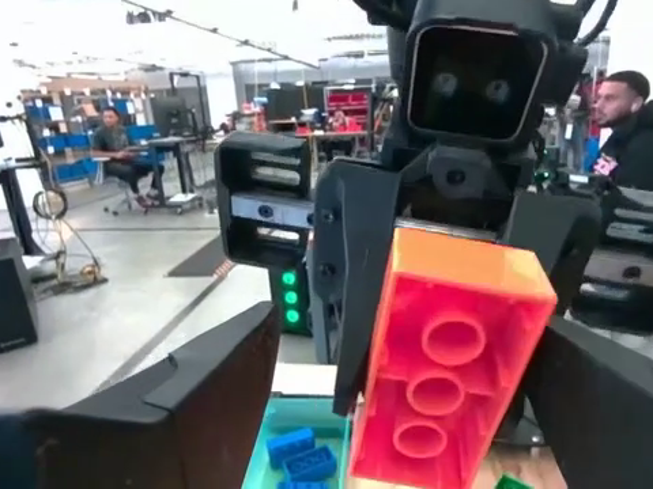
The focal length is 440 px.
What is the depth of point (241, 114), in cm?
534.4
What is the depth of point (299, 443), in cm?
57.3
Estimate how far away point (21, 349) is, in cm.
265.2
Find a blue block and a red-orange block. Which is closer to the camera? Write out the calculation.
Blue block: pixel (293, 443), depth ≈ 57.2 cm
Red-orange block: pixel (467, 303), depth ≈ 8.3 cm
Compare the depths: 8.3 < 57.2
Closer to the camera: red-orange block
